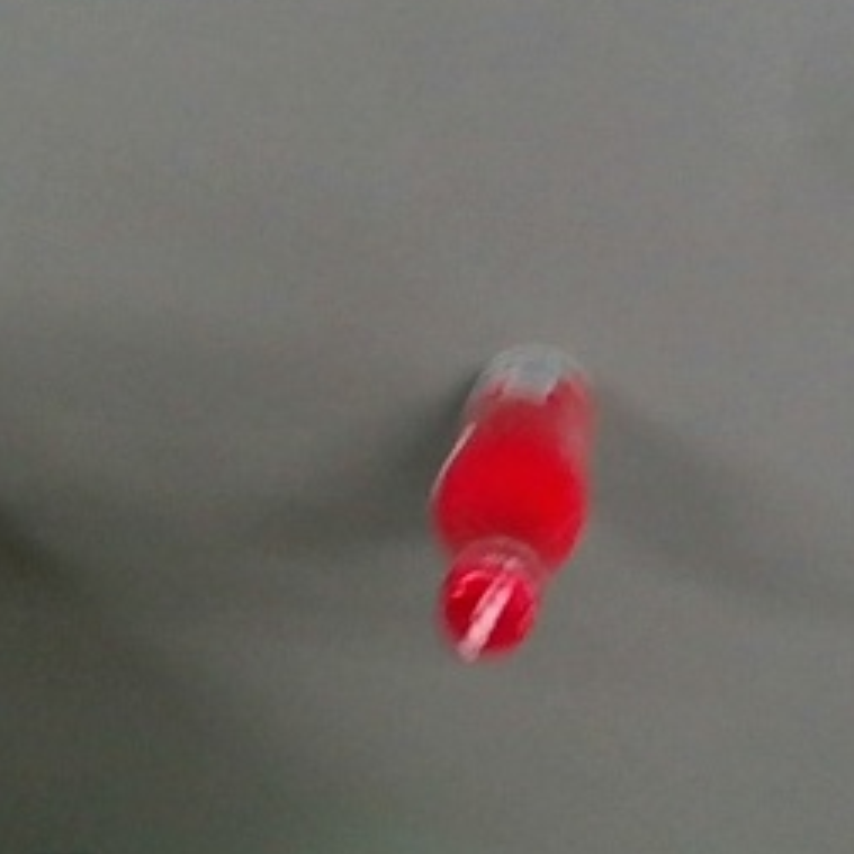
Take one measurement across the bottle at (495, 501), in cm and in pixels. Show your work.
True size: about 5.2 cm
Opposite edges: (433, 499), (585, 506)
Size in the image = sqrt((585 - 433)^2 + (506 - 499)^2) = 152 px
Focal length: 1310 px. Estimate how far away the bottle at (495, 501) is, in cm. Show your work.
Depth = focal length * true size / size in the image = 1310 * 5.2 / 152 = 44.8 cm
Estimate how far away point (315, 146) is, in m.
0.513
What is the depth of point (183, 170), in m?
0.518
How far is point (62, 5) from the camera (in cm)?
49.9
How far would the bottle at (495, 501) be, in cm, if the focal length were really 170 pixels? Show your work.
Depth = focal length * true size / size in the image = 170 * 5.2 / 152 = 5.8 cm
